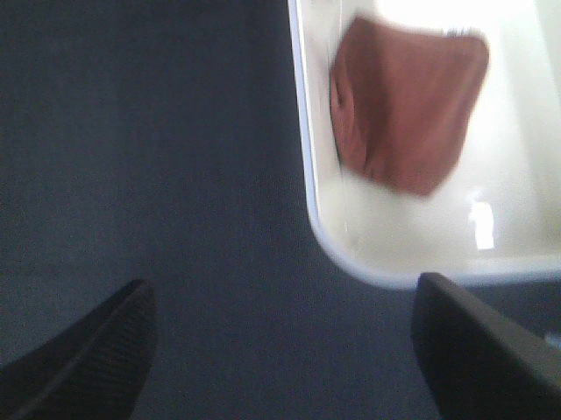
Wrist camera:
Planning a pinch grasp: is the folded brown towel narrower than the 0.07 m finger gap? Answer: Nope.
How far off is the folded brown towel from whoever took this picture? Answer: 0.44 m.
